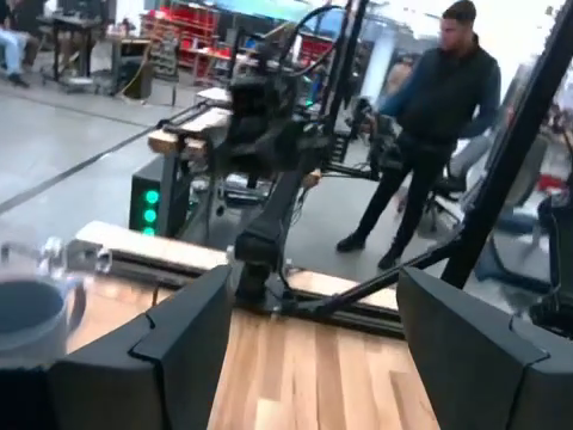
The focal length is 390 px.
Q: ok so the spot at (271, 372) and the spot at (50, 109), which one is further away from the camera in this shot
A: The spot at (50, 109)
Q: From the camera's point of view, is the spot at (462, 223) or the spot at (100, 131) farther away?
A: The spot at (100, 131)
Q: Who is nearer to the camera, the spot at (142, 281) or the spot at (145, 18)?
A: The spot at (142, 281)
